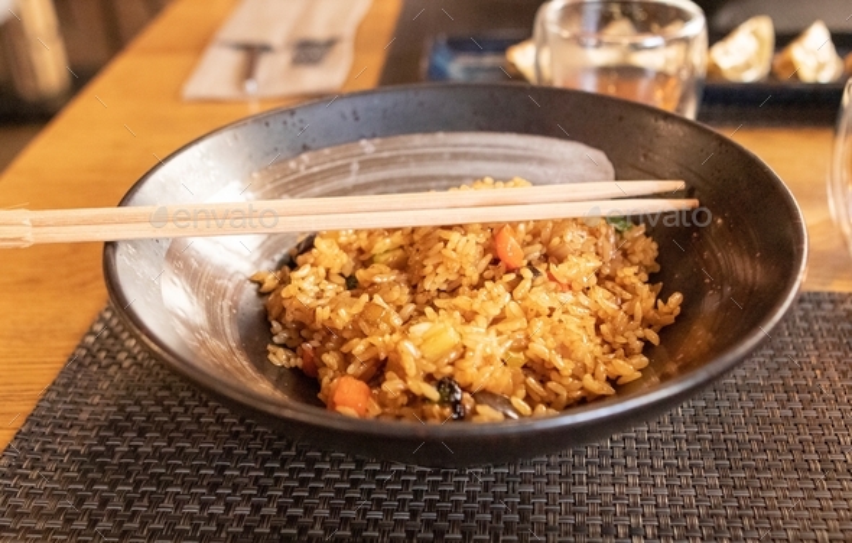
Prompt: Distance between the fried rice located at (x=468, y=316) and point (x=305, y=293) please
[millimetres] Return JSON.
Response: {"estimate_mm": 54}

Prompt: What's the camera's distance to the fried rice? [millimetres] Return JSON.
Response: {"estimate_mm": 354}

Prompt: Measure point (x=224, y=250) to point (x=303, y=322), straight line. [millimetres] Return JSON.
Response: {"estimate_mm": 38}

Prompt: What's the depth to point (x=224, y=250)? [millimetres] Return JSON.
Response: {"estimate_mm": 382}

